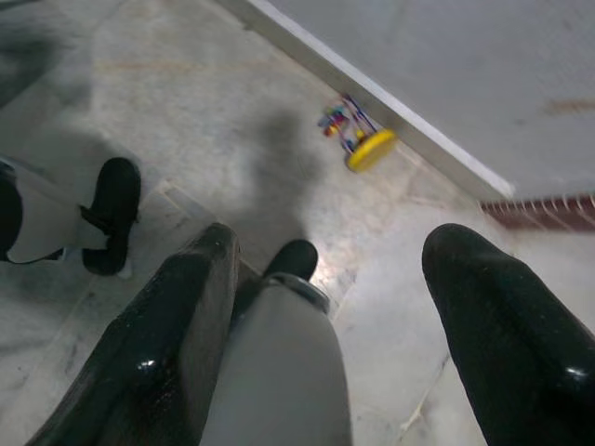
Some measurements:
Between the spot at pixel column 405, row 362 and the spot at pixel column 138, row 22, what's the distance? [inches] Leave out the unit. 28.9
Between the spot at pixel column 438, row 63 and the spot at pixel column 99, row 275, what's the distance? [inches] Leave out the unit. 23.5
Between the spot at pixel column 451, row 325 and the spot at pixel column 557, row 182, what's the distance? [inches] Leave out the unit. 18.5
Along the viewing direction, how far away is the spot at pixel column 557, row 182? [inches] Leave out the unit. 18.0
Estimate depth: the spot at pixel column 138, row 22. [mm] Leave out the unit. 649
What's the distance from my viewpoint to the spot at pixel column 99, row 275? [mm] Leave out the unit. 635
